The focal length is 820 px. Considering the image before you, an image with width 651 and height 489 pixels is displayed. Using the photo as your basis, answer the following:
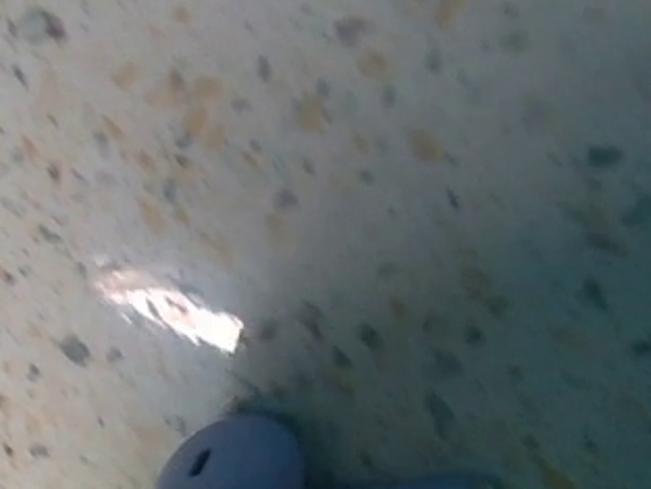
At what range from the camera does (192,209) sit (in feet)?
0.272

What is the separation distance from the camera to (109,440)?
9.4 centimetres

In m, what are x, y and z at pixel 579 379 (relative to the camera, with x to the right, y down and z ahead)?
(0.022, 0.012, 0.075)

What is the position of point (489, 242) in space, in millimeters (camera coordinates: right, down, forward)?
(14, 0, 74)

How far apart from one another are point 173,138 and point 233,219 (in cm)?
1.0

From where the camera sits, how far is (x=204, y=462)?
0.081 meters

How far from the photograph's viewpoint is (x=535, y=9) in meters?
0.069

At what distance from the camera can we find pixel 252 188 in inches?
3.16

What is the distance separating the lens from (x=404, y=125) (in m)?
0.074

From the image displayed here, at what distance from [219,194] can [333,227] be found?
0.040 feet

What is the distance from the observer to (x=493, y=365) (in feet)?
0.252

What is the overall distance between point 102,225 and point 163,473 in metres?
0.027

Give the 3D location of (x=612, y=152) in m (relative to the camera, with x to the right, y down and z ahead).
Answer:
(0.023, -0.007, 0.069)

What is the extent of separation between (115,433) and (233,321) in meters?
0.023

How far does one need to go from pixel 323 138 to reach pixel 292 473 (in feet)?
0.109

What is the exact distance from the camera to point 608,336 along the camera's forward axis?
7.3 cm

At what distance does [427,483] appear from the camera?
0.081 metres

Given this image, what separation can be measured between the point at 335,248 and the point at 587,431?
28 mm
